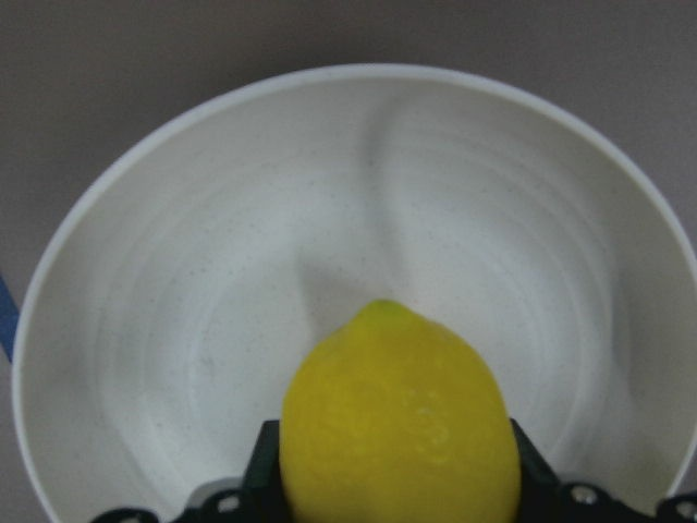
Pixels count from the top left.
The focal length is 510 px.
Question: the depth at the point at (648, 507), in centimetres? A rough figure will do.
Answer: 16 centimetres

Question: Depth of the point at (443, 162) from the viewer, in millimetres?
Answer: 142 millimetres

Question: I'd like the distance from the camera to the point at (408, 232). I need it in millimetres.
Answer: 151 millimetres

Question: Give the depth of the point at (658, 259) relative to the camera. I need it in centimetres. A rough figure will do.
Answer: 14 centimetres

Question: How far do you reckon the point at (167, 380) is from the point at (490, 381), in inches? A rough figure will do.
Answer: 4 inches

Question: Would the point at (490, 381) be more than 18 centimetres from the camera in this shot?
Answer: No

